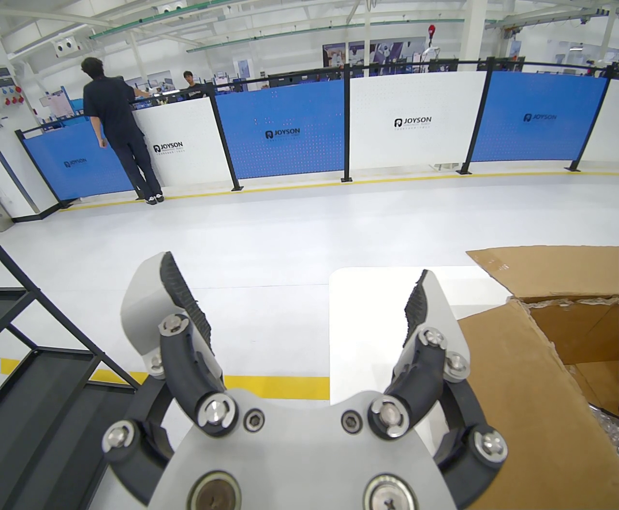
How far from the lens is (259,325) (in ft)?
4.176

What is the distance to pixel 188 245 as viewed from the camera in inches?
77.43

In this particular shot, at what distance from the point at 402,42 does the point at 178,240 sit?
214.96 inches

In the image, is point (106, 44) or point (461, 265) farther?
point (106, 44)

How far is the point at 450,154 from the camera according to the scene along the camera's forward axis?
8.413ft

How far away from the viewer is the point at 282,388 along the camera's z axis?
39.57 inches

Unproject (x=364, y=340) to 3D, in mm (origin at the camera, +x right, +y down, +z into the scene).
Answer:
(114, 142, 410)

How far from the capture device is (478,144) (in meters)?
2.487

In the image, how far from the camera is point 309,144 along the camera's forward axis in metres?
2.557

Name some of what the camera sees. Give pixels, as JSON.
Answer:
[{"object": "black metal rack", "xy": [44, 386]}]

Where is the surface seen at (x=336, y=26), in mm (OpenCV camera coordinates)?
(675, -4424, 4110)

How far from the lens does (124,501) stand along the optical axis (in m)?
0.731

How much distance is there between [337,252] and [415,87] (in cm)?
194.1

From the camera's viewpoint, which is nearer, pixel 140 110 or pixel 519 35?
pixel 140 110

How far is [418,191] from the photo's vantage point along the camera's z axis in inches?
93.25

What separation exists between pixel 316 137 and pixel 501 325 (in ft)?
8.767

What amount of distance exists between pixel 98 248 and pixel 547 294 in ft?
9.420

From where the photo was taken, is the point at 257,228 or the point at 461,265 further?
the point at 257,228
